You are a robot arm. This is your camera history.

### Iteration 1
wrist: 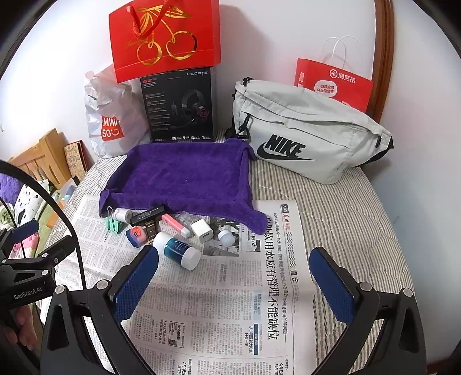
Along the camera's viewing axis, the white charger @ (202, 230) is 287 millimetres out.
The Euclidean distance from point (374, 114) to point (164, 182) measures 746 millimetres.
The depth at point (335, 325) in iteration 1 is 184 millimetres.
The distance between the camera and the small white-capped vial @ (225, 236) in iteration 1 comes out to 284 millimetres.

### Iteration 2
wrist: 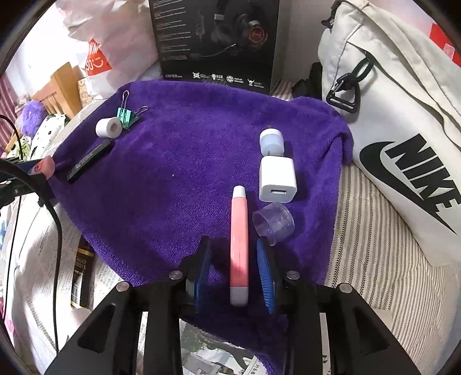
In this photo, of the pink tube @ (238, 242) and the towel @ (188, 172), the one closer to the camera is the pink tube.
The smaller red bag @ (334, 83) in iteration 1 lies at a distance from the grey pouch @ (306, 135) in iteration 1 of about 215 millimetres.

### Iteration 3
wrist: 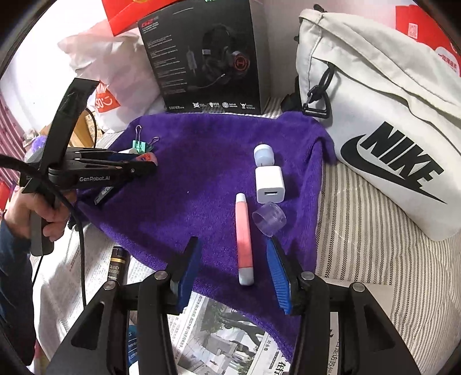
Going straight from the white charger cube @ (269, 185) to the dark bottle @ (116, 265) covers 185 millimetres.

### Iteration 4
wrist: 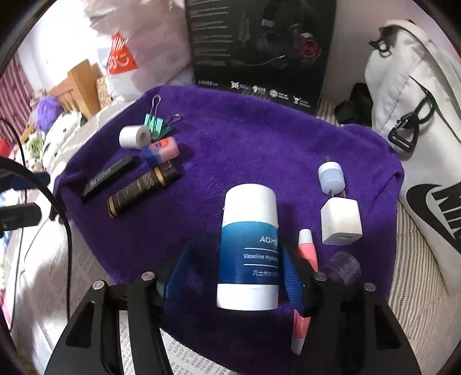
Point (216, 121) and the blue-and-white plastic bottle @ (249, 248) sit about 165 millimetres from each other.
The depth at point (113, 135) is 186 millimetres.
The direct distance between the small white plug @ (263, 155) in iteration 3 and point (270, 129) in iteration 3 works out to 48 millimetres.
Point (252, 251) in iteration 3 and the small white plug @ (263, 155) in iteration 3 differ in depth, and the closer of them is point (252, 251) in iteration 3.
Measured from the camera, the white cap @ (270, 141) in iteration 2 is 152 millimetres away.
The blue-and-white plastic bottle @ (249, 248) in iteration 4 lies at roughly 91 millimetres from the camera.
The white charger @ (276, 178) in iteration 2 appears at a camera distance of 125 millimetres.
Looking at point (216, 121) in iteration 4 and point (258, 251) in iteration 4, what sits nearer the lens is point (258, 251) in iteration 4.
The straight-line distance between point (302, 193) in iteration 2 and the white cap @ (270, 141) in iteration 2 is 54 millimetres.
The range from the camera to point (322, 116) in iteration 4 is 223 millimetres.
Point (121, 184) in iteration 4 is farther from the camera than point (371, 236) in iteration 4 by 48 millimetres.
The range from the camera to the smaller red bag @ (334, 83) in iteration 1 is 360 millimetres.
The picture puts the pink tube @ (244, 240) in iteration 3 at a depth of 146 millimetres.
